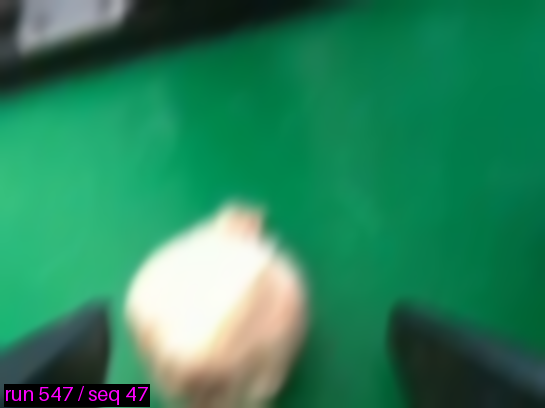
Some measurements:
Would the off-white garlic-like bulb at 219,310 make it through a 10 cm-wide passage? Yes
